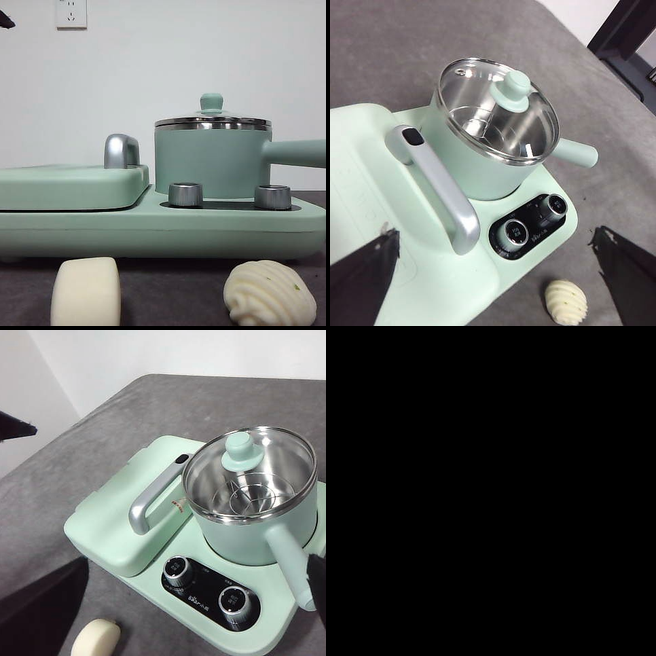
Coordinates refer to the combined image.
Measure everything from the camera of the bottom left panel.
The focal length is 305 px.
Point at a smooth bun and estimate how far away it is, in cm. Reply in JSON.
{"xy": [98, 639], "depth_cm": 37.6}
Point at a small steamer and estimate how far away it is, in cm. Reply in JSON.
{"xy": [250, 493], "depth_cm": 38.3}
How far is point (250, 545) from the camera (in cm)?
33.4
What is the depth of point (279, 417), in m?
0.662
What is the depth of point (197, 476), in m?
0.389
